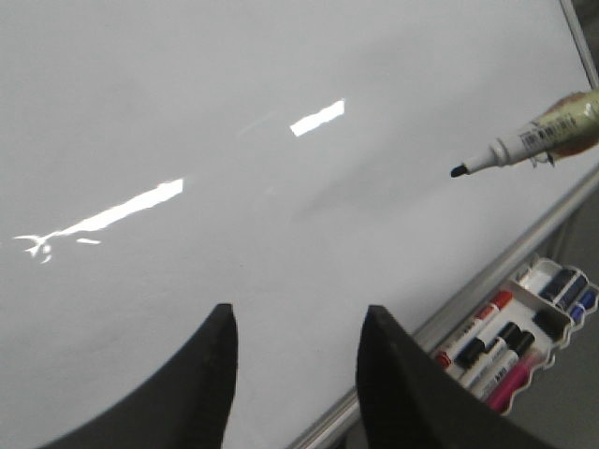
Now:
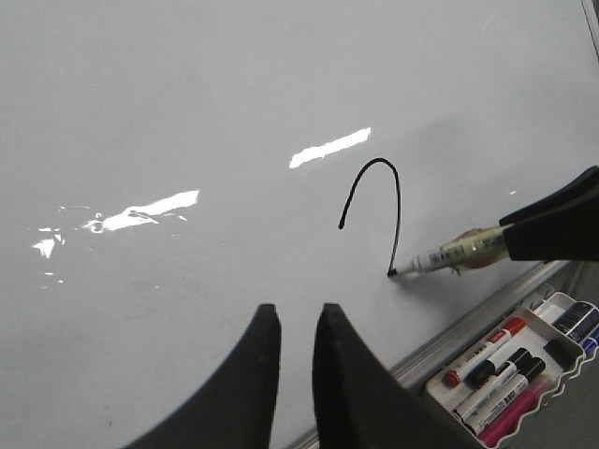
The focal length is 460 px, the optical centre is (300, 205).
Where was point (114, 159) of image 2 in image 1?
[55, 181]
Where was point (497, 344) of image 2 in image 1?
[485, 320]
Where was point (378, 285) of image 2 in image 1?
[356, 283]
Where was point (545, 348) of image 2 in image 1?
[533, 320]
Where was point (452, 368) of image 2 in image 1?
[442, 349]
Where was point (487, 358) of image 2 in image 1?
[476, 336]
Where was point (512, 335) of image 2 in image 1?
[500, 309]
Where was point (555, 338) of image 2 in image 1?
[542, 308]
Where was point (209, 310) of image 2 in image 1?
[176, 330]
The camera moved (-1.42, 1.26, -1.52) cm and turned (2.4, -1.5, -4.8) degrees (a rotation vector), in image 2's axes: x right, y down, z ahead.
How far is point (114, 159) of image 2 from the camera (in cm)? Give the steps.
Match in image 1: (55, 181)
Lens distortion: small
Without the rotation = (55, 181) rotated by (-2.4, 1.5, 4.8) degrees = (73, 181)
Disparity in x = 73 - 114 = -41 px
Pixels from centre = 73 - 300 = -227 px
Depth = (focal length * move right - pixels from centre * move ahead) / disparity = (460 * (-1.42) - (-227) * (-1.52)) / (-41) = (-653.2 - 345.04) / (-41) = -998.24 / (-41) = 24.3 cm
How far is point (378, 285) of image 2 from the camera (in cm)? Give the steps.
Match in image 1: (356, 283)
Lens distortion: small
Without the rotation = (356, 283) rotated by (-2.4, 1.5, 4.8) degrees = (361, 308)
Disparity in y = 308 - 285 = 23 px
Pixels from centre = 308 - 205 = 103 px
Depth = (focal length * move down - pixels from centre * move ahead) / disparity = (460 * 1.26 - 103 * (-1.52)) / 23 = (579.6 - (-156.56)) / 23 = 736.16 / 23 = 32.0 cm
